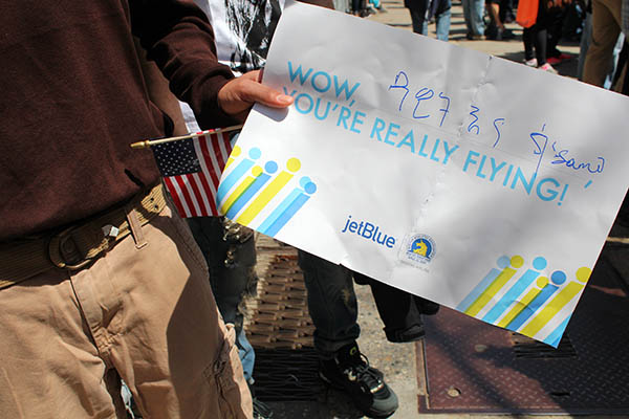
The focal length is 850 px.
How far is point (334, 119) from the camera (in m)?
1.093
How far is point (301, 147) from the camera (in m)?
1.099
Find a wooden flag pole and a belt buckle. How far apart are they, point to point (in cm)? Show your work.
Wooden flag pole: pixel (195, 135), depth ~ 117.5 cm
Belt buckle: pixel (64, 249), depth ~ 107.9 cm
Offset in the image plane ~ 21.7 cm
Depth offset = 117.5 - 107.9 = 9.6 cm
Straight-line distance = sqrt(offset in the image plane**2 + depth offset**2) = sqrt(21.7**2 + 9.6**2) = 23.7 cm
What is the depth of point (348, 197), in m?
1.089
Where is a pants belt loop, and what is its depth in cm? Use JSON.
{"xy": [135, 227], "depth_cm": 114.6}
